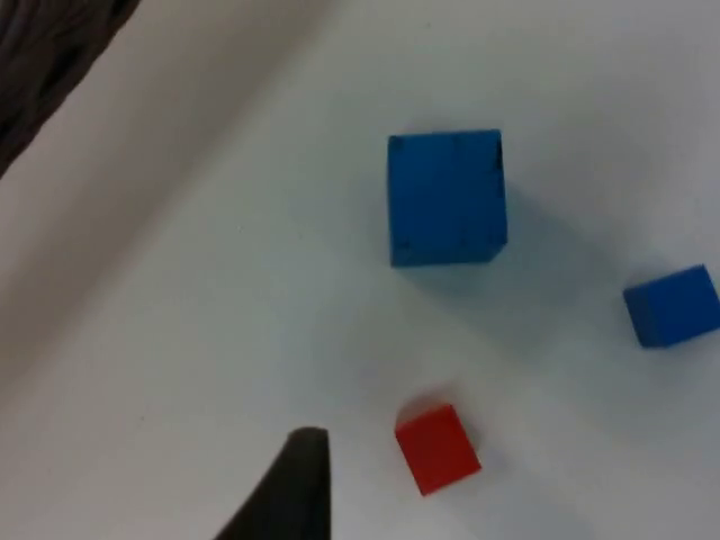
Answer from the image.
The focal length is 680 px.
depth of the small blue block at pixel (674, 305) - 30.2 cm
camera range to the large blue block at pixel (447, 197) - 28.8 cm
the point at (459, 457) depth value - 29.5 cm
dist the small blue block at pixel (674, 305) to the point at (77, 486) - 28.2 cm
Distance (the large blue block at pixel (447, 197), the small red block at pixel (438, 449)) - 10.8 cm
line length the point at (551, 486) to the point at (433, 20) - 23.7 cm
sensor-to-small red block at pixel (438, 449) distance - 29.5 cm
